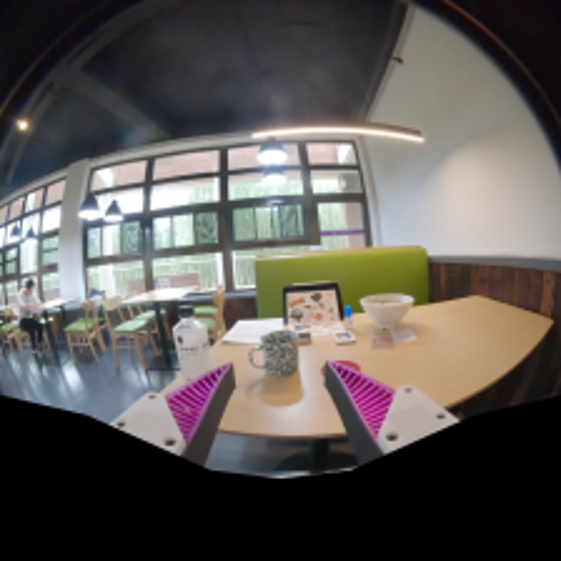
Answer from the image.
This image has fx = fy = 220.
Q: Find the real distance, not the image one, between the small cup at pixel (279, 356) and the surface at (427, 329). Tell me briefly.
A: It's about 0.53 metres.
Q: Find which of the surface at (447, 356) and the surface at (346, 244) lies farther from the camera. Tell me briefly.
A: That's the surface at (346, 244).
Q: Find the distance between the surface at (419, 151) and the surface at (447, 356). Tell me briefly.
A: They're about 1.97 metres apart.
Q: For my depth test, please say which of the surface at (427, 329) and the small cup at pixel (279, 356) is the farther object. Tell me briefly.
A: the surface at (427, 329)
Q: Quick one: depth of the surface at (229, 194)? Tell me briefly.
A: 3.26 metres from the camera.
Q: Do you think the surface at (294, 93) or the surface at (419, 151) is closer to the camera? Tell me briefly.
A: The surface at (419, 151) is in front.
Q: Would you say the surface at (186, 239) lies more than 6 metres from where the camera is?
A: no
